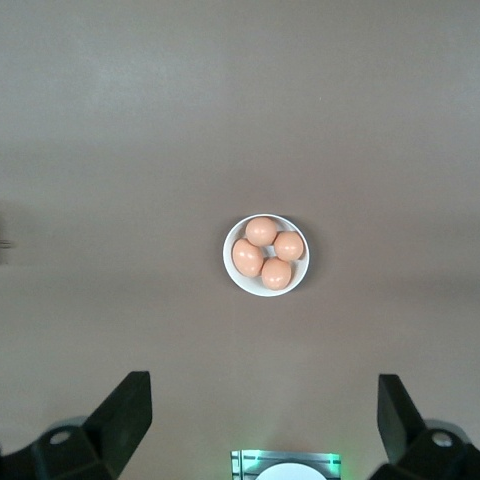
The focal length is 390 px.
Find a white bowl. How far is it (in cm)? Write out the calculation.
Position in the image: (254, 285)
Edges: (235, 225), (296, 285)
Apparent span = √((296 − 235)² + (285 − 225)²) = 86 px
Real span ≈ 12.1 cm
Depth = focal length × real span ÷ apparent span = 390 × 12.1 ÷ 86 = 54.9 cm
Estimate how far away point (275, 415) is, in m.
0.661
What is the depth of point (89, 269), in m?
0.604
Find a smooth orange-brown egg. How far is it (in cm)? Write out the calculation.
Position in the image: (261, 229)
Edges: (246, 231), (276, 231)
Apparent span = 276 − 246 = 30 px
Real span ≈ 4.0 cm
Depth = focal length × real span ÷ apparent span = 390 × 4.0 ÷ 30 = 52.0 cm
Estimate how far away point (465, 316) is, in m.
0.591
